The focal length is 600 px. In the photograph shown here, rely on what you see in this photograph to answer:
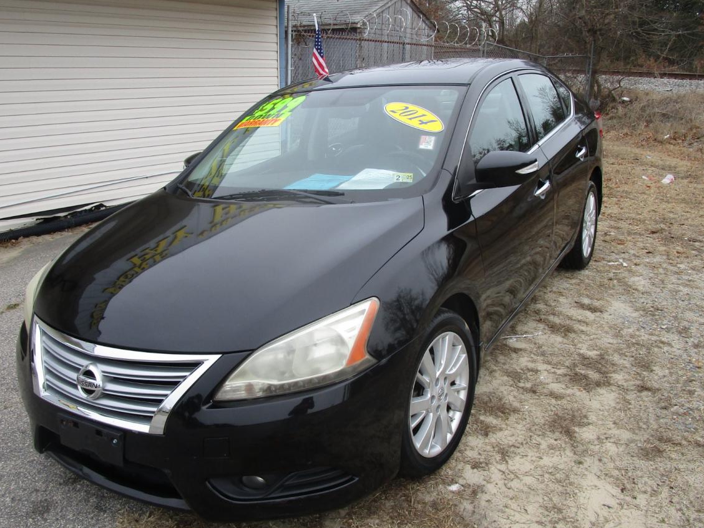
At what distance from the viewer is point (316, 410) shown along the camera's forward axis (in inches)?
75.1

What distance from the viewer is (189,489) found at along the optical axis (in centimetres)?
192

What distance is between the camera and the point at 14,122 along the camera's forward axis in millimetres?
6308

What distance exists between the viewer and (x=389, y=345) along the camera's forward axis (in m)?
2.07

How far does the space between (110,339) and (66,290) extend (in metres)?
0.47

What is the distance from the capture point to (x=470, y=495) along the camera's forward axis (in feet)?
8.02

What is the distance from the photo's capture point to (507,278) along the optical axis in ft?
10.3

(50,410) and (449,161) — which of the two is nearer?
(50,410)

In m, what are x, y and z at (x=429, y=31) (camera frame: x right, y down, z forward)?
(3.31, -9.99, 26.51)

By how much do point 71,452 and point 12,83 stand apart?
5.39m

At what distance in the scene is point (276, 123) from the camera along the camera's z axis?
3.48 metres

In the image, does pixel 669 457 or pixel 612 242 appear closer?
pixel 669 457

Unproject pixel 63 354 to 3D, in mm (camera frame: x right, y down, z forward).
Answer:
(-1030, 325, 2126)

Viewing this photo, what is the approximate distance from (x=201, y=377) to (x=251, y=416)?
0.20 metres

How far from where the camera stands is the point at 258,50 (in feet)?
29.1

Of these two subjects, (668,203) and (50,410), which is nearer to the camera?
(50,410)

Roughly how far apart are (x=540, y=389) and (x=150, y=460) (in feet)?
7.13

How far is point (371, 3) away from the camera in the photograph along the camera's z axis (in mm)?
23468

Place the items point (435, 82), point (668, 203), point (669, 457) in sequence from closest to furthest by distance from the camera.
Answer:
1. point (669, 457)
2. point (435, 82)
3. point (668, 203)

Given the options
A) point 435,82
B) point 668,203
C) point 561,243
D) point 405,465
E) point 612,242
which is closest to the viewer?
point 405,465

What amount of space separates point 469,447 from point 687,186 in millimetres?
7686

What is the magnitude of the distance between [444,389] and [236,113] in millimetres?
7133

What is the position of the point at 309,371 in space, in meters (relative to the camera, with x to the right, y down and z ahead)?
(-0.14, 0.34, 1.93)
